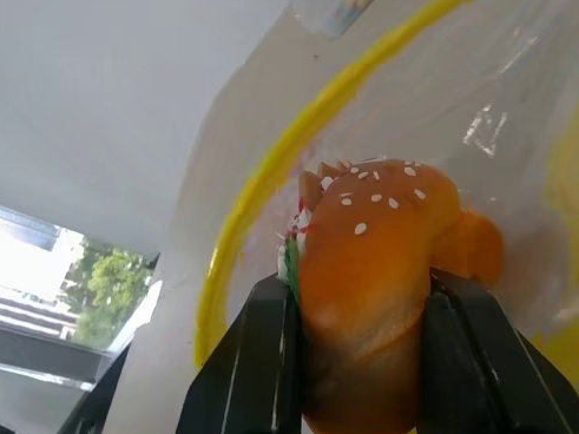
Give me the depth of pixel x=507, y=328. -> Around 2.5 inches.
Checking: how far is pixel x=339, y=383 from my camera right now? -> Pixel x=339, y=383 sits about 2.9 inches away.
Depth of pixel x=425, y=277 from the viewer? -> Roughly 3.0 inches.
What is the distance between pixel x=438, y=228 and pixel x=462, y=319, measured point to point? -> About 0.9 inches apart.
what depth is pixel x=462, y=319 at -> Close to 2.7 inches.
